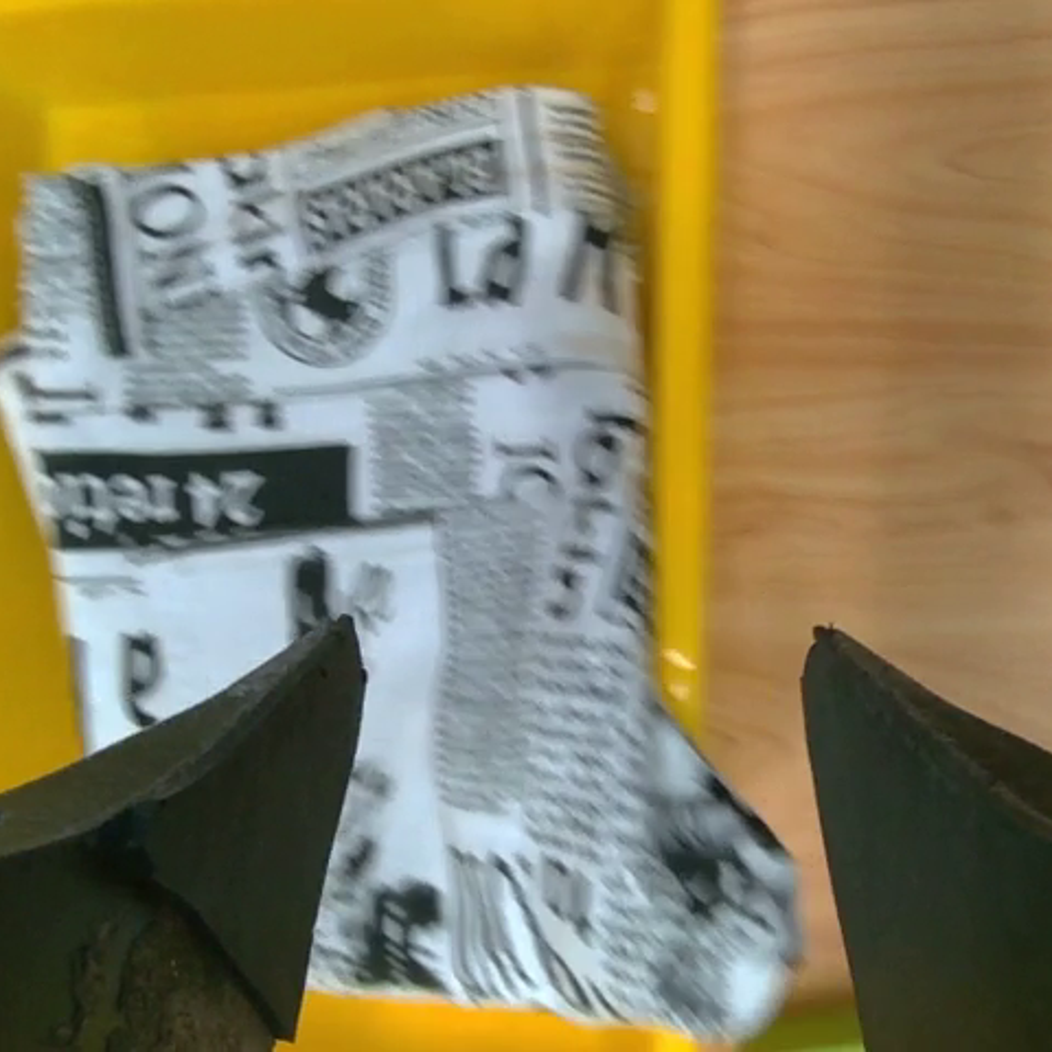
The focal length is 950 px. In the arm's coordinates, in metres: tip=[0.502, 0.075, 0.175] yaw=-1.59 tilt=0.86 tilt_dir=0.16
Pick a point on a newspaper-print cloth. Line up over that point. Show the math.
Newspaper-print cloth: at (318, 378)
Going straight down, the gripper lands at: (654, 589)
Gap right in the picture ~ -0.103 m
Gap up in the picture ~ 0.057 m
Picture right, in the arm's axes = (cos(yaw), sin(yaw)) = (cos(-1.59), sin(-1.59)) = (-0.019, -1.000)
Picture up, in the arm's axes = (-sin(yaw), cos(yaw)) = (1.000, -0.019)
Move = gap right * picture right + gap up * picture up = -0.103 * (-0.019, -1.000) + 0.057 * (1.000, -0.019) = (0.059, 0.102) m
Goal = tip + move = (0.502, 0.075) + (0.059, 0.102) = (0.561, 0.177) m
Distance to move = sqrt(0.059**2 + 0.102**2) = 0.118 m
Lined up already (within 0.02 m)? 0.118 >= 0.02, so no
